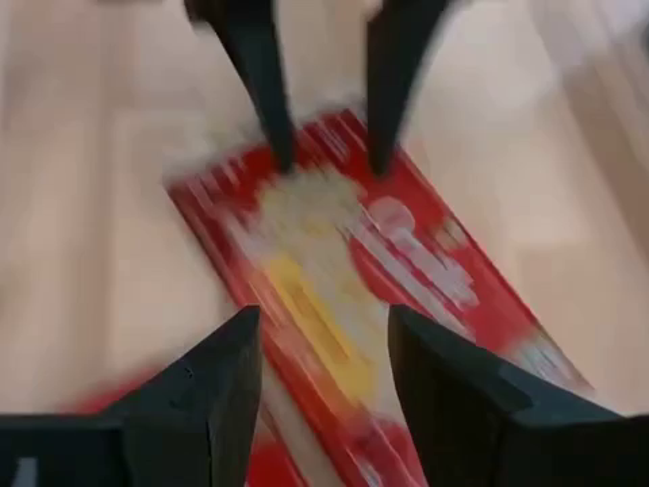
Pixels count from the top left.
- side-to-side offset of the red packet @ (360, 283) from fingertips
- 1.8cm right.
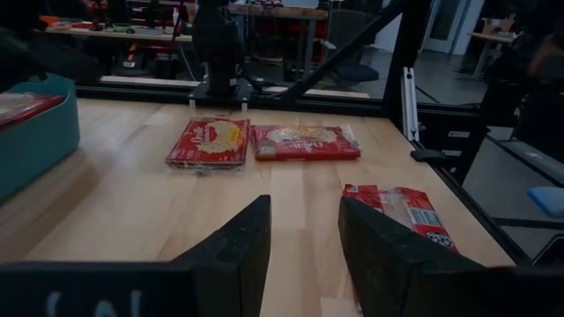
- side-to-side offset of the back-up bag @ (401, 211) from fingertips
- 11.7cm right.
